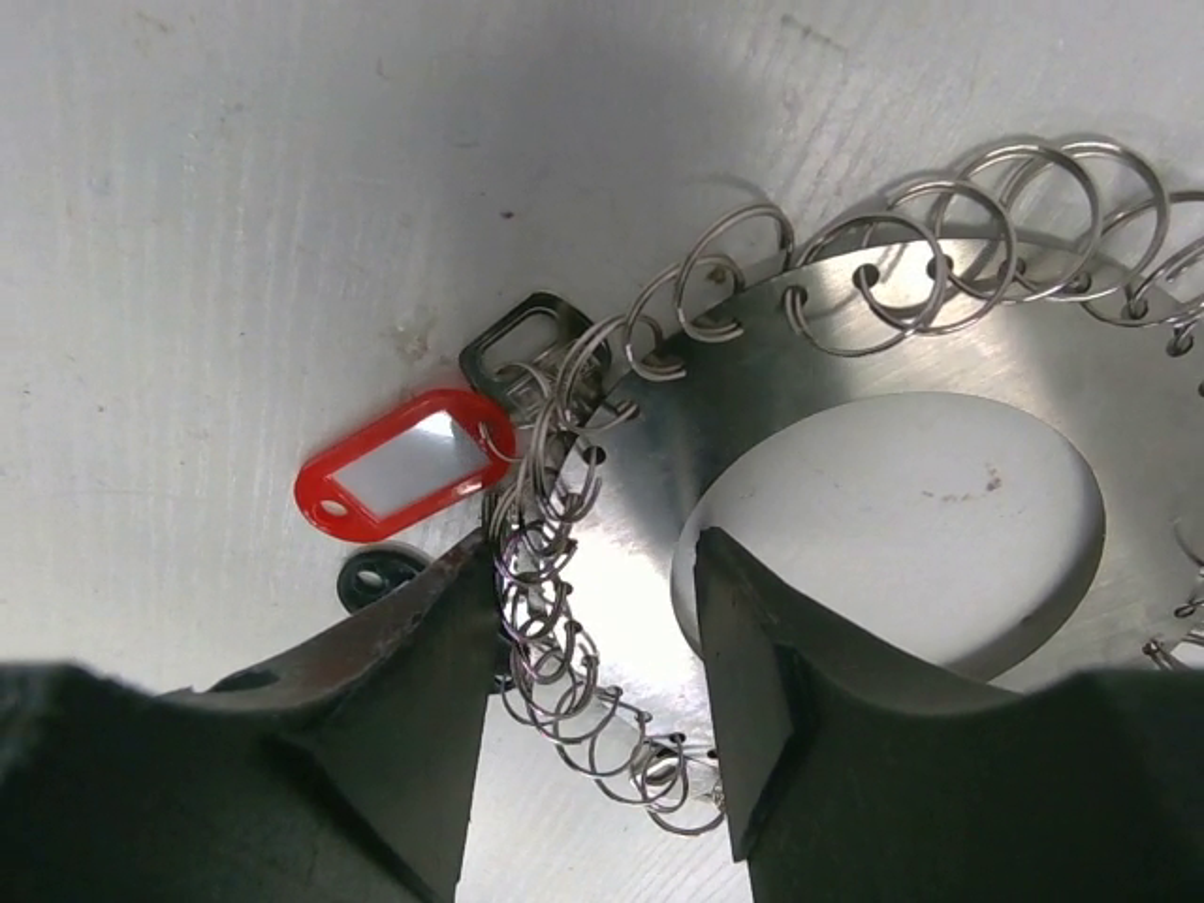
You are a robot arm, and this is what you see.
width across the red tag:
0.9 in
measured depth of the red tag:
5.5 in
